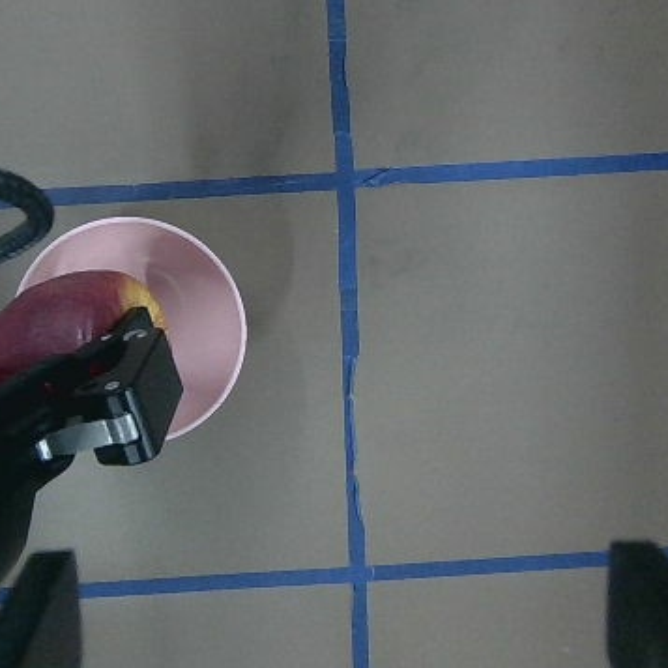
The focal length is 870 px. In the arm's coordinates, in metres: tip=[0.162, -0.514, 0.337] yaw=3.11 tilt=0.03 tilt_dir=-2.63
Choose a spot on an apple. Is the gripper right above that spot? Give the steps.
Apple: at (58, 315)
Going straight down, the gripper lands at: (285, 302)
Offset right in the image ≈ -0.095 m
Offset up in the image ≈ 0.019 m
Image right, in the arm's axes = (cos(yaw), sin(yaw)) = (cos(3.11), sin(3.11)) = (-1.000, 0.032)
Image up, in the arm's axes = (-sin(yaw), cos(yaw)) = (-0.032, -1.000)
Move = offset right * image right + offset up * image up = -0.095 * (-1.000, 0.032) + 0.019 * (-0.032, -1.000) = (0.094, -0.022) m
New position = tip + move = (0.162, -0.514) + (0.094, -0.022) = (0.256, -0.536) m
Distance to move = sqrt(0.094^2 + (-0.022)^2) = 0.097 m
Lined up (within 0.02 m)? 0.097 >= 0.02, so no
